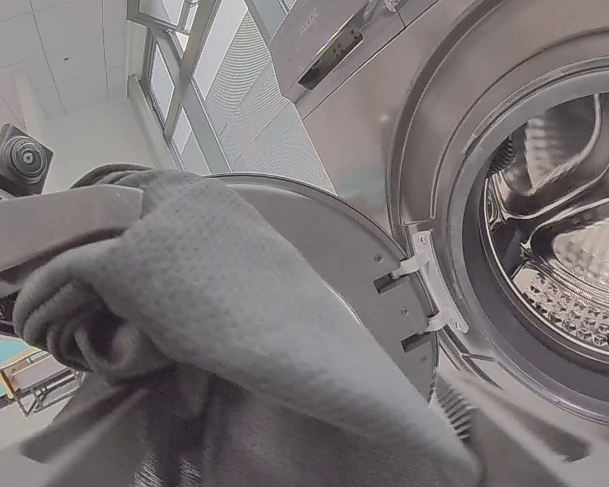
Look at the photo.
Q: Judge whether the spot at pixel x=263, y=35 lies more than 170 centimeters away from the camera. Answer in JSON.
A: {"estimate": false}
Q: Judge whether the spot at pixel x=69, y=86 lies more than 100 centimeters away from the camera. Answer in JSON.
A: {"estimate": true}
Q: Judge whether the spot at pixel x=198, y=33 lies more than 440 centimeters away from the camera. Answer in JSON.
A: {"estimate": false}
